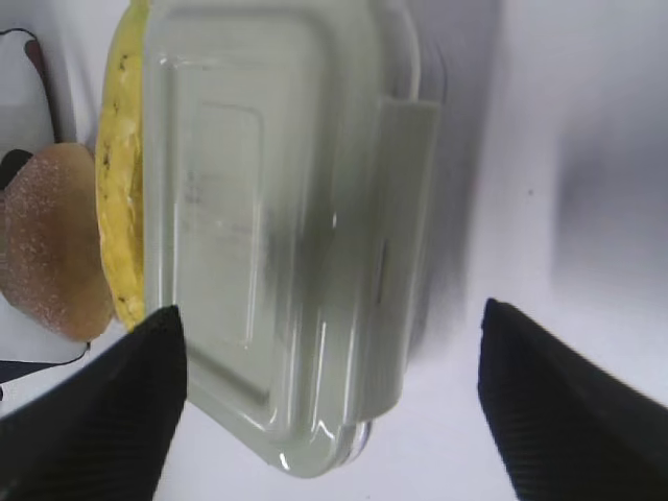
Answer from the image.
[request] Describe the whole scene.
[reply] A pale grey-green container with rounded corners and a clip along its side sits on a light surface, with two dark gripper fingers reaching in from the bottom of the picture. To its left are a spotted yellow fruit, a rounded brown item and part of something white with black edges.
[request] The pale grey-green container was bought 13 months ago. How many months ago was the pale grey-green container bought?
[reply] It was bought 13 months ago.
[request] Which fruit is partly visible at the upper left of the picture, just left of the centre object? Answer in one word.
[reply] Banana
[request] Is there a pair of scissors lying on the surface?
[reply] No, there are no scissors in view.
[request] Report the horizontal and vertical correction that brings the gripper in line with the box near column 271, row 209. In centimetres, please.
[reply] 1.6 centimetres left, 2.1 centimetres up
